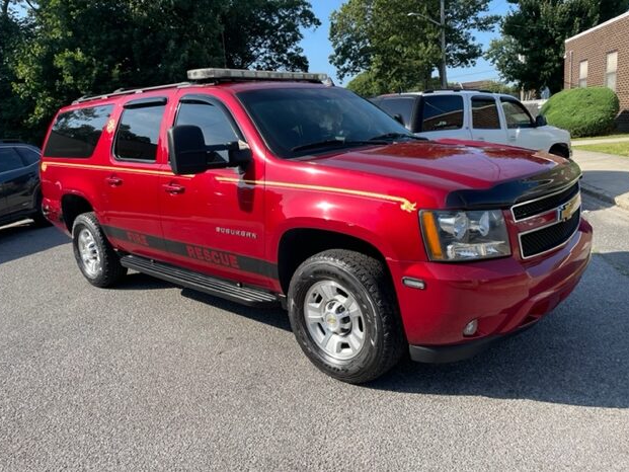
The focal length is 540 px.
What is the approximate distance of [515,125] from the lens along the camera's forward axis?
8952 mm

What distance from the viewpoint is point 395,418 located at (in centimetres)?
309

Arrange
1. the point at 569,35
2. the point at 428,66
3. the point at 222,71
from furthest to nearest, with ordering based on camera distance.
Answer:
the point at 428,66 > the point at 569,35 > the point at 222,71

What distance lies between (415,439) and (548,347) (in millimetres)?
1416

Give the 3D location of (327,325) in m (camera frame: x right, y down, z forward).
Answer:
(0.09, 0.58, 3.52)

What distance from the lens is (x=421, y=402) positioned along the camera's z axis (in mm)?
3243

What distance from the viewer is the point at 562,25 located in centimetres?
3006

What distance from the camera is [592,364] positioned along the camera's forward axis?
3.50 m

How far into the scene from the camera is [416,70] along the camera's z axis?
128 feet

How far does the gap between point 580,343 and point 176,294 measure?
3.69 m

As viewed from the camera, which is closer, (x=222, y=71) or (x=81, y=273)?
(x=222, y=71)

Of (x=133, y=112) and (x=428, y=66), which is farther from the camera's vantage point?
(x=428, y=66)

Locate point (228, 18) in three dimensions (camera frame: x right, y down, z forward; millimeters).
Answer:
(-4383, -11056, 27644)

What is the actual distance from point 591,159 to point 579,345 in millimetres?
10658

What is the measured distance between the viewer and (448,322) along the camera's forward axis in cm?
295

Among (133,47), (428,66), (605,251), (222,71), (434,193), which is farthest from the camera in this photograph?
(428,66)

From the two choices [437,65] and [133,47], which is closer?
[133,47]

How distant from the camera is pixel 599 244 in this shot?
619 centimetres

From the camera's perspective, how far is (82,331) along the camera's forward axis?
471cm

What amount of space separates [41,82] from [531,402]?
1953 cm

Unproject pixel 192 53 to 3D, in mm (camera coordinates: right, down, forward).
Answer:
(-4458, -6703, 19909)

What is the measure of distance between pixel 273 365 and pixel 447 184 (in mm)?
1770

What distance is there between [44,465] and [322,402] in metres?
1.56
